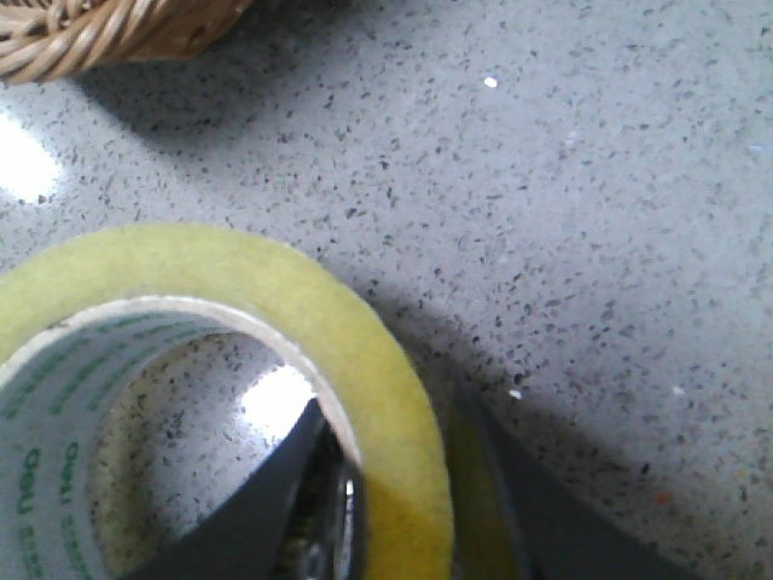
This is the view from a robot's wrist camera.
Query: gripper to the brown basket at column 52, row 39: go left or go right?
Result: Left
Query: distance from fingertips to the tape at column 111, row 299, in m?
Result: 0.058 metres
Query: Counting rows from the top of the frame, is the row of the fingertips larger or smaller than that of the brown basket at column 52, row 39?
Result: Larger
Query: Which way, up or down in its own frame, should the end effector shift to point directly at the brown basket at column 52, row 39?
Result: Up
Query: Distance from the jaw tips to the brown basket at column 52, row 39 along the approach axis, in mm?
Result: 37 millimetres
